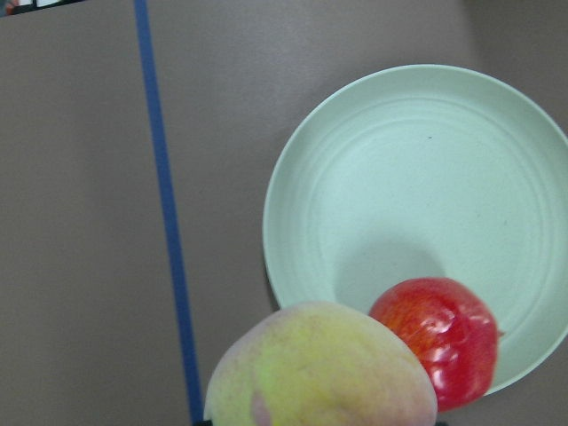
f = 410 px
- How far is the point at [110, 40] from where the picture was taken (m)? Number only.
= 0.299
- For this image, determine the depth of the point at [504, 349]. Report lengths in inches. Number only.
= 10.8
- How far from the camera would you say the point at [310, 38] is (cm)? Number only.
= 30.5
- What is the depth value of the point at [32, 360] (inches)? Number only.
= 10.9
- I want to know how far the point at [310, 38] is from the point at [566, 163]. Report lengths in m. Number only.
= 0.201
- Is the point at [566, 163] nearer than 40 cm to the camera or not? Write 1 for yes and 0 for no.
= 1
